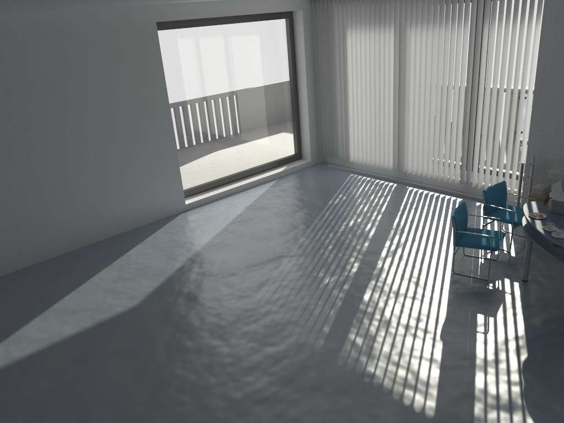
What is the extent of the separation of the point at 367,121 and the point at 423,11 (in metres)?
2.12

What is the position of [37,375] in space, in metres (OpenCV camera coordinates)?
(-2.28, 1.53, 4.55)

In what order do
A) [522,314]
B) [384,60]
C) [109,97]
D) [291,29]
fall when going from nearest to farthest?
1. [522,314]
2. [109,97]
3. [384,60]
4. [291,29]

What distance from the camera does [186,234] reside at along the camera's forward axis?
7277mm

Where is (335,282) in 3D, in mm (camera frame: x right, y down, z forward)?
(624, 829, 5676)

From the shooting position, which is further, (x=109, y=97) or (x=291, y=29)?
(x=291, y=29)

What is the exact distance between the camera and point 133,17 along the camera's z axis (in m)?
6.88

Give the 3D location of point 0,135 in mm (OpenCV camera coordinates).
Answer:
(-3520, -953, 6102)

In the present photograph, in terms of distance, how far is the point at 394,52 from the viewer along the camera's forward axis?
316 inches

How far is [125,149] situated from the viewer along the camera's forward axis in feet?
23.8

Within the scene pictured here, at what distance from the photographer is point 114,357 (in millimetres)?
4715

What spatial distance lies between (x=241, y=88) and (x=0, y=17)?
13.1 feet

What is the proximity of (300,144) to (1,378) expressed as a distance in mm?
6909

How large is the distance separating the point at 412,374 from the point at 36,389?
3.34 meters

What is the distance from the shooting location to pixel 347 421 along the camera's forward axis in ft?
12.3

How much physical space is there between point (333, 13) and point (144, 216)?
484 cm

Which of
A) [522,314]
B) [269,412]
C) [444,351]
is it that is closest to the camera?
[269,412]

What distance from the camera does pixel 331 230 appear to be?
7025mm

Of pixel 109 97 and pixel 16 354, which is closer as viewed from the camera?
pixel 16 354

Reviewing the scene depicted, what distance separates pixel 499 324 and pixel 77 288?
480 centimetres

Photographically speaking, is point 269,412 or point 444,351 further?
point 444,351

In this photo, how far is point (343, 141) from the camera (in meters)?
9.52

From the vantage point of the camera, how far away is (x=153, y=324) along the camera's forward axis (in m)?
5.17
